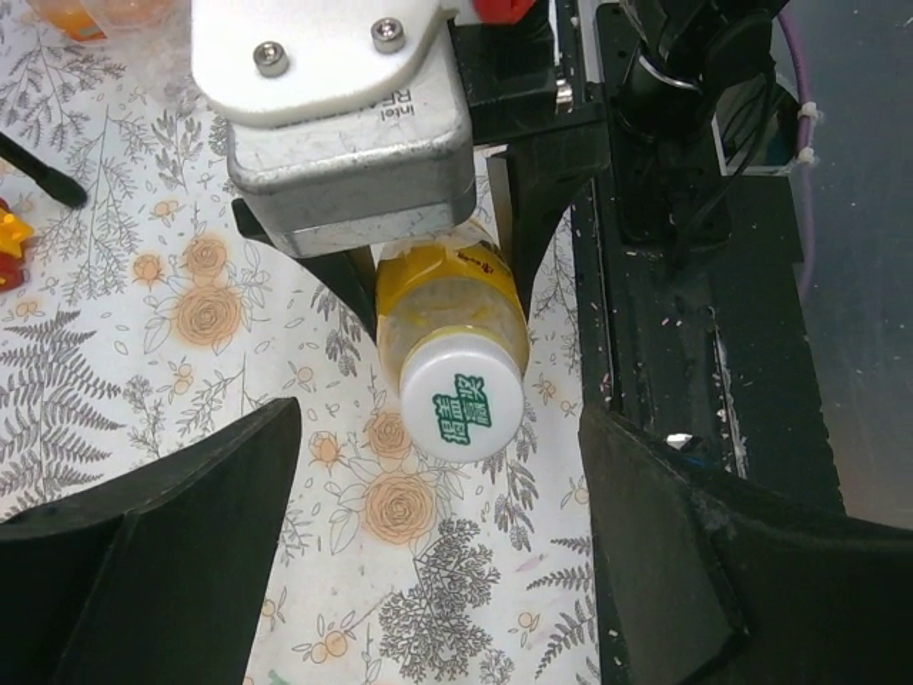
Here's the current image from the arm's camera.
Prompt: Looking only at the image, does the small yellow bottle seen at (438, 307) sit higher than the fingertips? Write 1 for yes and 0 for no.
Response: 1

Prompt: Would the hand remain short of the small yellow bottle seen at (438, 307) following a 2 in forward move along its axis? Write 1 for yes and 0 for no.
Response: 0

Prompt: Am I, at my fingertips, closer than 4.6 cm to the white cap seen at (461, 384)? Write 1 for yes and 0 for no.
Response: 1

